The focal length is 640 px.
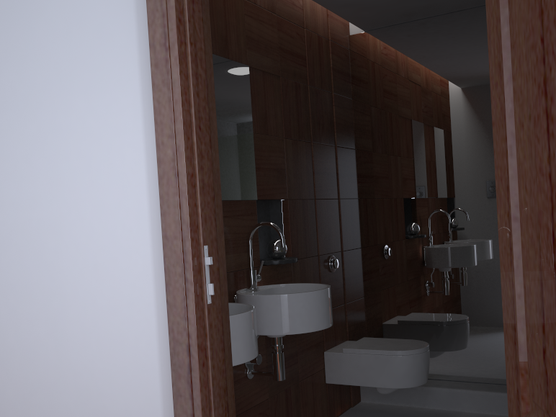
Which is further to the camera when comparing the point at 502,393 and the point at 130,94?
the point at 502,393

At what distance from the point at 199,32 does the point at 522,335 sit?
0.99 meters

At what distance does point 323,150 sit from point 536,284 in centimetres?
281

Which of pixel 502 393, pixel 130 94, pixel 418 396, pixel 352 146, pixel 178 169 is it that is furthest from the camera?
pixel 352 146

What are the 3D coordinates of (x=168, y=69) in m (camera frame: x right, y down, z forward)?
(-0.25, -0.32, 1.47)

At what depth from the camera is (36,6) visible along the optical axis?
1763 millimetres

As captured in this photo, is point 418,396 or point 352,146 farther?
point 352,146

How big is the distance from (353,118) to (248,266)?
62.3 inches

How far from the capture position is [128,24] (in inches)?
63.0

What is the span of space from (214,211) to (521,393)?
80 cm

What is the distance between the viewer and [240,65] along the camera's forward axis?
298cm

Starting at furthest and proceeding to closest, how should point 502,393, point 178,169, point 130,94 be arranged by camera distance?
1. point 502,393
2. point 130,94
3. point 178,169

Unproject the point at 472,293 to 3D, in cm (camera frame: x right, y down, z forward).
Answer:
(115, 50, 378)

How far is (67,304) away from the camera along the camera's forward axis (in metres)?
1.73

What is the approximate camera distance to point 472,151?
12.4ft

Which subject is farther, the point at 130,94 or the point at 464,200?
the point at 464,200

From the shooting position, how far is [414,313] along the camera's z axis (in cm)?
395

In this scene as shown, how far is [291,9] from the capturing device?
3.48 m

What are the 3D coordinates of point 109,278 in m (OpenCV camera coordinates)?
(-0.44, 0.18, 1.65)

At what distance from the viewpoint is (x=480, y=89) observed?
3.74 meters

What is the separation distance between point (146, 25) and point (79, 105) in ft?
0.96

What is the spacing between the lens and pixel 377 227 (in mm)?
4063

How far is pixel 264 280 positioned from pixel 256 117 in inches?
30.9
